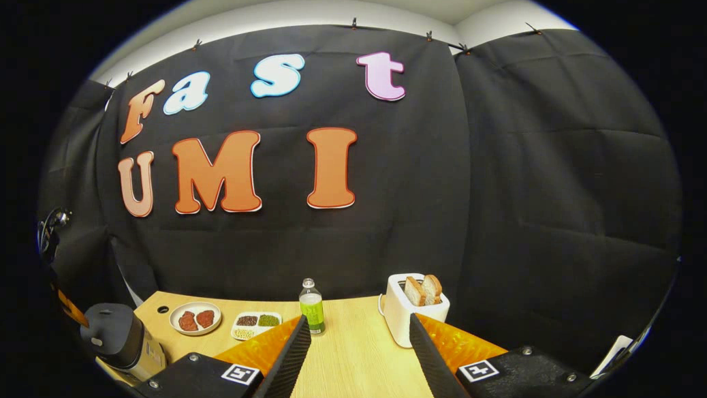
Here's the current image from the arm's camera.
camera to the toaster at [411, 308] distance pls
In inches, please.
Roughly 16.3 inches.

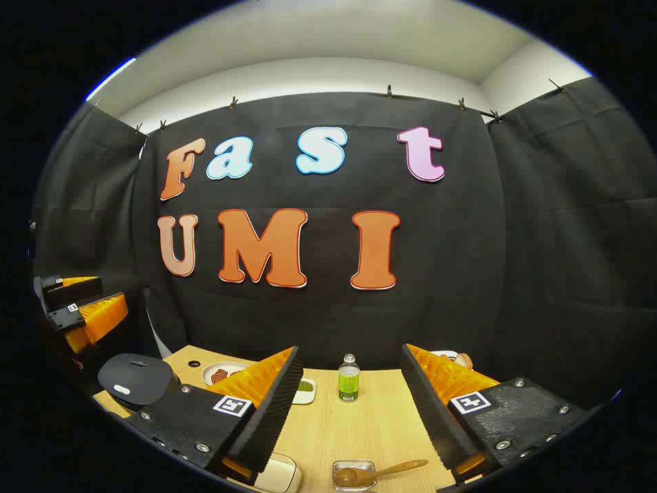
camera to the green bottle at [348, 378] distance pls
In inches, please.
Roughly 19.6 inches.

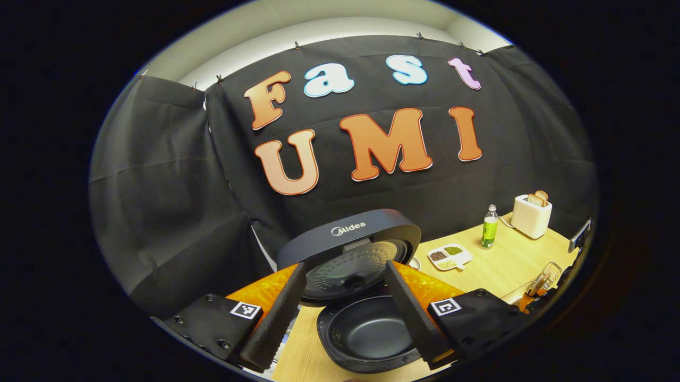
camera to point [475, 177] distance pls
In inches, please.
Roughly 24.6 inches.

